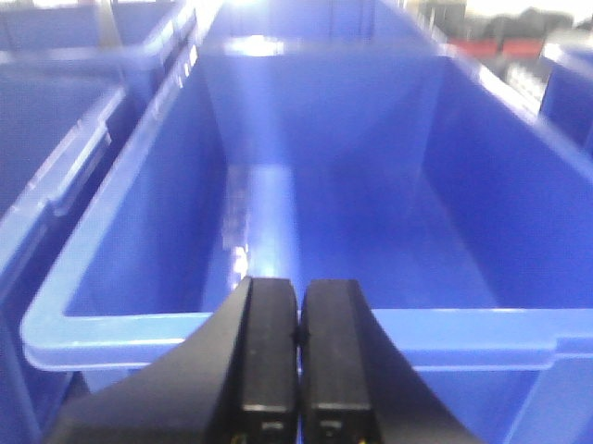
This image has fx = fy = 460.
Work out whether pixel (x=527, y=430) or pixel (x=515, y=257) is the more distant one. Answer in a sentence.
Pixel (x=515, y=257) is further.
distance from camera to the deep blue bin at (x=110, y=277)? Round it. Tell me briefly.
11 in.
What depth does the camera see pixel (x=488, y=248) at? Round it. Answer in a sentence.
The camera is 18 in from pixel (x=488, y=248).
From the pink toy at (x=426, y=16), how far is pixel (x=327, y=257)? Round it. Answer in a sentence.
The camera can't see the pink toy from here.
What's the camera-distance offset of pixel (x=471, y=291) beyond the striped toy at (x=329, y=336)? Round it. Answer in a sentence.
I can't spot any striped toy.
